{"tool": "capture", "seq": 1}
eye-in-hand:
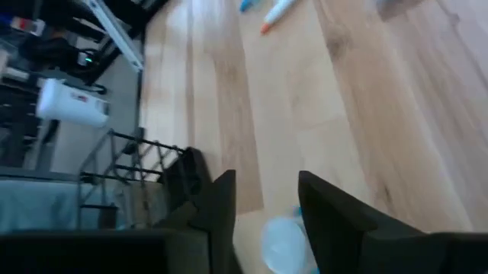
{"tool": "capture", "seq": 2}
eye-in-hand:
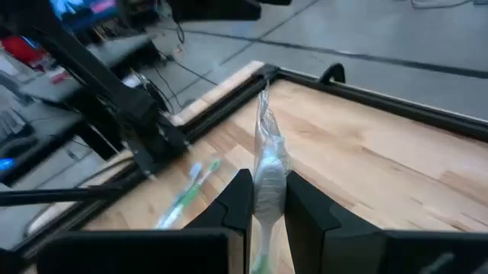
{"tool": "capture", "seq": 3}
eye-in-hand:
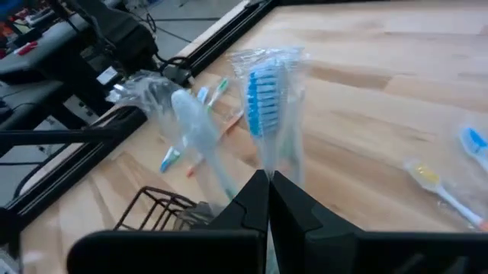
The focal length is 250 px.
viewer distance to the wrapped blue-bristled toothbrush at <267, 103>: 0.097 m.
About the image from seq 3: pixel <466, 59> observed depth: 0.294 m.
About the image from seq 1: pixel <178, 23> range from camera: 0.409 m.
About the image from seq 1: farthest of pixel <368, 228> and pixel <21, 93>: Pixel <21, 93>.
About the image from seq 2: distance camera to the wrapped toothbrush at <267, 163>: 0.091 m.
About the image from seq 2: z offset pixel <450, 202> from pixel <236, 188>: 0.230 m.
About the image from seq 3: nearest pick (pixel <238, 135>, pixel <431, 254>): Pixel <431, 254>.
